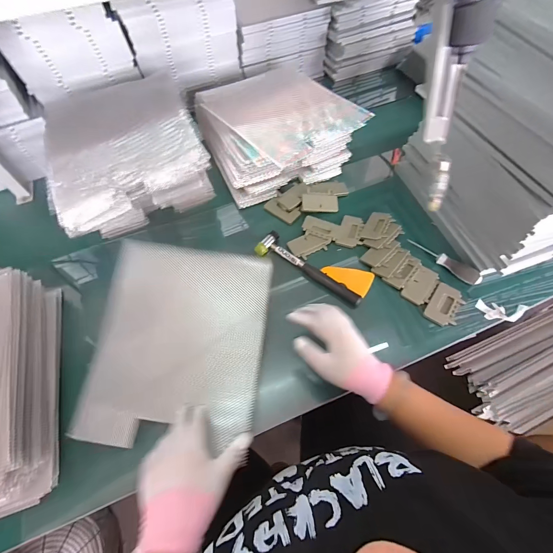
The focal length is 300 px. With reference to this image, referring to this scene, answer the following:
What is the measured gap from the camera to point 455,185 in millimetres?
586

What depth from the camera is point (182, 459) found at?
0.371 m

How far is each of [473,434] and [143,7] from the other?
1.045 metres

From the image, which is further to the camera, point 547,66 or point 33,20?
point 33,20

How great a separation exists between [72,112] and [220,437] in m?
0.666

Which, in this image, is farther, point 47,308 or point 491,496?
point 47,308

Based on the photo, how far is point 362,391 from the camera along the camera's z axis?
1.379ft

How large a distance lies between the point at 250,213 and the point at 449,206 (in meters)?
0.469

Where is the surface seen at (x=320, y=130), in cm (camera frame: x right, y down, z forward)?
(9.9, -33.0, 67.9)

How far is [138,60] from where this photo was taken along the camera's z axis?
77.0 centimetres

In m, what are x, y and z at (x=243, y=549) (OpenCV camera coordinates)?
(-0.029, 0.238, 0.261)

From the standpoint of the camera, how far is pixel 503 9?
1.299 feet

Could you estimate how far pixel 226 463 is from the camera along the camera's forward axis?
14.66 inches

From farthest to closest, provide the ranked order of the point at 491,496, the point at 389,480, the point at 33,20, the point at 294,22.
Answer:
the point at 294,22 > the point at 33,20 > the point at 389,480 > the point at 491,496

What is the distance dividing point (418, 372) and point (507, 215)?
0.395m

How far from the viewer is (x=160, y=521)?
323 mm

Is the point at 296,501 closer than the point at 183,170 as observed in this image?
Yes

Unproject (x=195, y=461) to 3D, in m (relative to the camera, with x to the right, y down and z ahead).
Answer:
(-0.099, 0.229, 0.371)

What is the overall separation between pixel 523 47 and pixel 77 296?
1.247 metres

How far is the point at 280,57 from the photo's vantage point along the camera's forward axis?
2.967 ft

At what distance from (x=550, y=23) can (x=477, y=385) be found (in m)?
0.624

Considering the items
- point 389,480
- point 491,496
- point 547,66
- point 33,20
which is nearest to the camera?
point 491,496

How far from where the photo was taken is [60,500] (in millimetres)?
475
